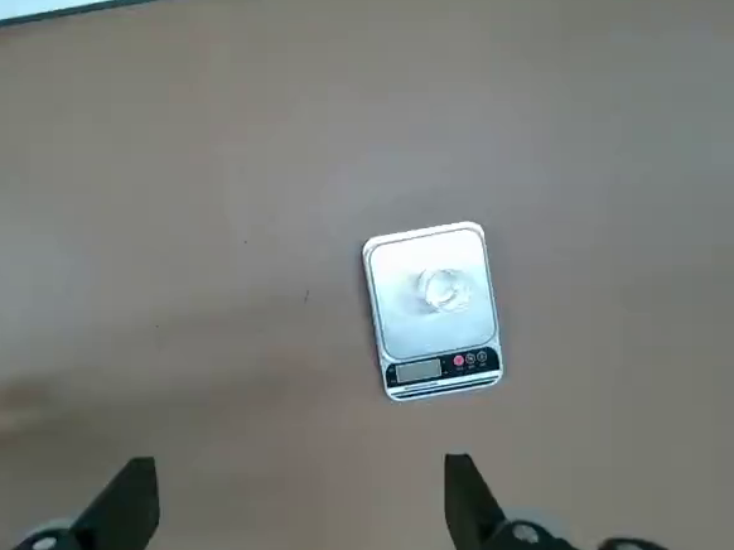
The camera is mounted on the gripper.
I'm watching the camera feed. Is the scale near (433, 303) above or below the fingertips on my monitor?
above
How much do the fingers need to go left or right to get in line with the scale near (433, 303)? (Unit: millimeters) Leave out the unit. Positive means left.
-125
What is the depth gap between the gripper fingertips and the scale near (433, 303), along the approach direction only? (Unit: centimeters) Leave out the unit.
42
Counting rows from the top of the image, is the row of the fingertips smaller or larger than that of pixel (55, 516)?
smaller
